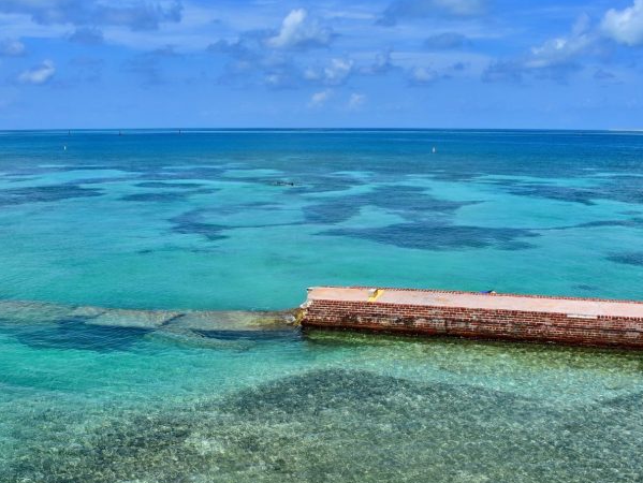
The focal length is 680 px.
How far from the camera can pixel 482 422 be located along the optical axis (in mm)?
11864

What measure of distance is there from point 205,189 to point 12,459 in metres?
41.3

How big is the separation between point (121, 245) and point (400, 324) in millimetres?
15641

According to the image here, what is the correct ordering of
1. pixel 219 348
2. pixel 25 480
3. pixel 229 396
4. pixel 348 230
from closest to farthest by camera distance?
pixel 25 480
pixel 229 396
pixel 219 348
pixel 348 230

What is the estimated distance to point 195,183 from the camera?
185ft

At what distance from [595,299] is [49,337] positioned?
13707mm

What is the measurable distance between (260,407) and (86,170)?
213 ft

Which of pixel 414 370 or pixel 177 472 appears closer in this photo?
pixel 177 472

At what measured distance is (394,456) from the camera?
10.7m

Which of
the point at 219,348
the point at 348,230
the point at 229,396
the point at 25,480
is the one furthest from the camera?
the point at 348,230

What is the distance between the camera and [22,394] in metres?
13.0

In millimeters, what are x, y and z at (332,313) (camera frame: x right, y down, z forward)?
(266, 1813, 16906)

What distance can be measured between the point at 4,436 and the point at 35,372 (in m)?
2.98

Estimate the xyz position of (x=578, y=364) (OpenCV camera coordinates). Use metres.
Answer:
(5.53, 2.65, 14.73)

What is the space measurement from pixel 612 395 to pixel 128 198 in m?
37.6

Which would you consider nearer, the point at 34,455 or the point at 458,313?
the point at 34,455

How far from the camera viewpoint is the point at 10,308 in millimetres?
18640

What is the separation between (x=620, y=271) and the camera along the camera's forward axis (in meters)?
24.0

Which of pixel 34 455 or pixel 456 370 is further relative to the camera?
pixel 456 370

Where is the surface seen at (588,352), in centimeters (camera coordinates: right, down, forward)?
(605, 251, 1545)

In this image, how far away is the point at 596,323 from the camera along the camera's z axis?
1566 centimetres

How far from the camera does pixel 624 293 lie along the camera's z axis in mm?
21052

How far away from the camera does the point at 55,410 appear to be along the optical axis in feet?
40.3
